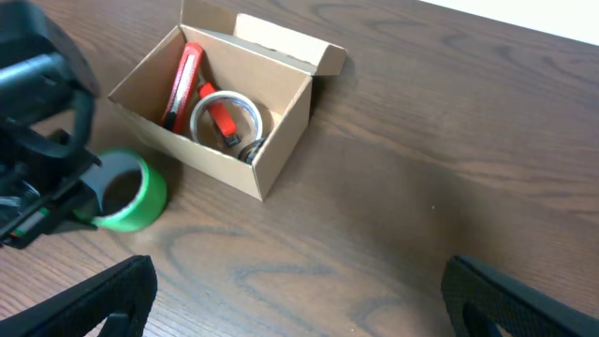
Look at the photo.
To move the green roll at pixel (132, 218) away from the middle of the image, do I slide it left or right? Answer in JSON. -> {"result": "left"}
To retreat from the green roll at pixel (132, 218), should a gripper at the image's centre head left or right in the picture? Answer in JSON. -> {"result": "right"}
